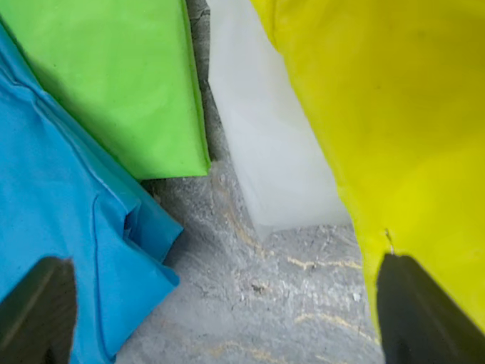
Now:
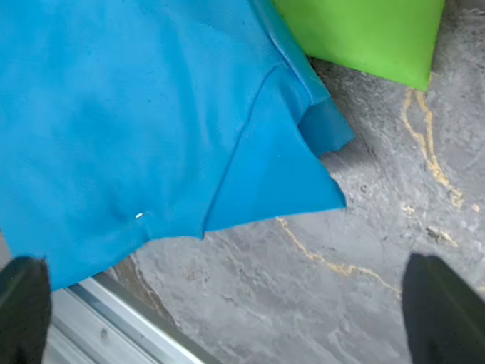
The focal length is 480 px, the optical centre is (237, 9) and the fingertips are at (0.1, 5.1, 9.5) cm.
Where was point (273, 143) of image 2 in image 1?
[113, 253]
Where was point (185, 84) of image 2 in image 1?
[58, 233]
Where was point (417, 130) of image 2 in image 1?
[223, 208]
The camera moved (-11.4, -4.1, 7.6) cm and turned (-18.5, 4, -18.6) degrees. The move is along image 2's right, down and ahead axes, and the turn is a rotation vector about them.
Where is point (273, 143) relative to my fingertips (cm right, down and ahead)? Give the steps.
In image 1: (113, 253)
Lens distortion: small
Corrected for the turn = (113, 253) rotated by (18.5, -4, 18.6) degrees = (46, 34)
Shift in x = 46 - 273 = -227 px
Pixels from centre = 46 - 237 = -191 px
Depth = (focal length * move right - pixels from centre * move ahead) / shift = (480 * (-11.4) - (-191) * 7.6) / (-227) = (-5472 - (-1451.6)) / (-227) = -4020.4 / (-227) = 17.7 cm
Right of the camera: about 1.3 cm
Down from the camera: about 4.6 cm
From the fingertips = (right, down, depth) - fingertips = (1.3, 4.6, 17.7) - (0.1, 5.1, 9.5) = (1.2, -0.5, 8.2) cm
Between the fingers? no
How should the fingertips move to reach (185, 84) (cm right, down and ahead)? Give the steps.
In image 1: (58, 233)
Lens distortion: small
Corrected for the turn = (58, 233) rotated by (18.5, -4, 18.6) degrees = (-2, 1)
Shift in x = -2 - 185 = -187 px
Pixels from centre = -2 - 237 = -239 px
Depth = (focal length * move right - pixels from centre * move ahead) / shift = (480 * (-11.4) - (-239) * 7.6) / (-187) = (-5472 - (-1816.4)) / (-187) = -3655.6 / (-187) = 19.5 cm
Right of the camera: about -2.1 cm
Down from the camera: about 2.8 cm
From the fingertips = (right, down, depth) - fingertips = (-2.1, 2.8, 19.5) - (0.1, 5.1, 9.5) = (-2.2, -2.3, 10.0) cm
Between the fingers? no
